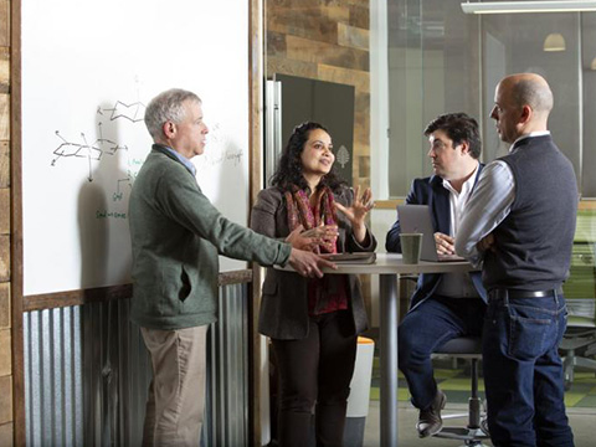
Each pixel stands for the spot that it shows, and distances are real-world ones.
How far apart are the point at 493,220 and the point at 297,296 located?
91 cm

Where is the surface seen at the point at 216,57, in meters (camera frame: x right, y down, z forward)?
(-0.35, -0.71, 4.57)

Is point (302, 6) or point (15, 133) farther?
point (302, 6)

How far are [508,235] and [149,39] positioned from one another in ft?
5.20

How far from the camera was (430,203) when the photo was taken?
4.50m

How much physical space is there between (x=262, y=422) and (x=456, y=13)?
8.98 feet

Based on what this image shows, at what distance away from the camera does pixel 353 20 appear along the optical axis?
636 centimetres

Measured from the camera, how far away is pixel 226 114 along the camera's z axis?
4.65 meters

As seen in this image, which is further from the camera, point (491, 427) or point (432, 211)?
point (432, 211)

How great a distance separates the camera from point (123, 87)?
13.0ft

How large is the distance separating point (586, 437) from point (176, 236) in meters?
2.65

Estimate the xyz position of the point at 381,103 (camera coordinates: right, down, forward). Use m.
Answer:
(0.50, -0.71, 6.29)

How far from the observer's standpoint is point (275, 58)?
6.06 metres

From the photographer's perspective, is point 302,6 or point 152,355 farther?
point 302,6

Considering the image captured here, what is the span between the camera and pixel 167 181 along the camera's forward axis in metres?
3.67

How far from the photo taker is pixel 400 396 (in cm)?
624

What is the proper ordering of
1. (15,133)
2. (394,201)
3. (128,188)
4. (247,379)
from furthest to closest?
1. (394,201)
2. (247,379)
3. (128,188)
4. (15,133)

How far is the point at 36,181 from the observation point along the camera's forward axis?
3524mm

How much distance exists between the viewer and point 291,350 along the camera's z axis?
162 inches

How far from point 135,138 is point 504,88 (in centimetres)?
140

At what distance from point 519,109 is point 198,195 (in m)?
1.15

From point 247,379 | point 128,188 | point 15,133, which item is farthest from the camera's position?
point 247,379

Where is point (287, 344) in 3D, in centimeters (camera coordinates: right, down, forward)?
(-4, 47, 411)
